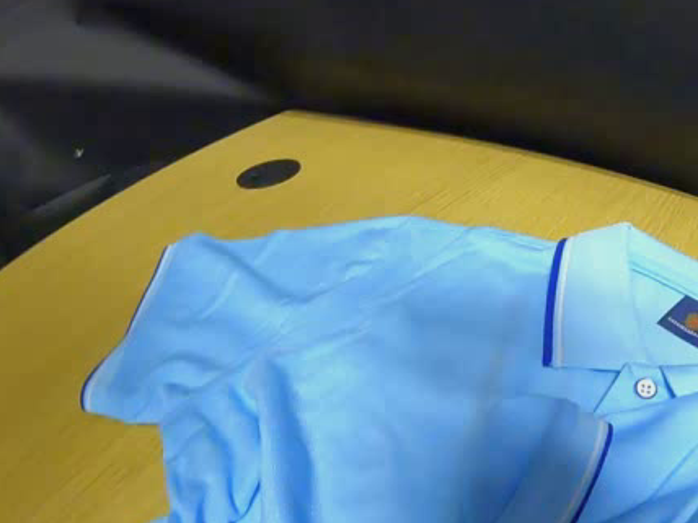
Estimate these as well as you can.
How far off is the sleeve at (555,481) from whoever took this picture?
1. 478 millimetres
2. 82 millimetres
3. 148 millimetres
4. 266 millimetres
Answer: 3
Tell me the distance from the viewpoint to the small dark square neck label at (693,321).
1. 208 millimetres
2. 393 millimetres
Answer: 1
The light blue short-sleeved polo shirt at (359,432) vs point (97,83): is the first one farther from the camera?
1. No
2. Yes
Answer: 1
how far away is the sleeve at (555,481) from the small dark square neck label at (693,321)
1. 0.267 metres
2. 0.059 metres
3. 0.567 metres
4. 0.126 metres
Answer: 4
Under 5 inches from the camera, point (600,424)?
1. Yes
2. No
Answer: 2
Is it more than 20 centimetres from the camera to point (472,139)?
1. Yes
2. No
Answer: 1
